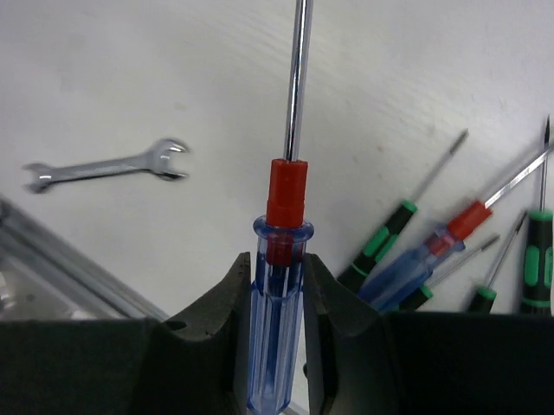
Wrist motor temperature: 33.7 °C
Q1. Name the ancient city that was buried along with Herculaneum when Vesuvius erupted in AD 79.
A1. Pompeii.

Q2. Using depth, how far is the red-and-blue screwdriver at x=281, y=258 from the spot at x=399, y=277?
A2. 10.7cm

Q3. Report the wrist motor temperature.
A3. 33.7 °C.

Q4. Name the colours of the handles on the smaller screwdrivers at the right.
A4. Black and green.

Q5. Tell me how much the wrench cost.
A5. I can't tell from the photo.

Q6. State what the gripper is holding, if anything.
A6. A screwdriver.

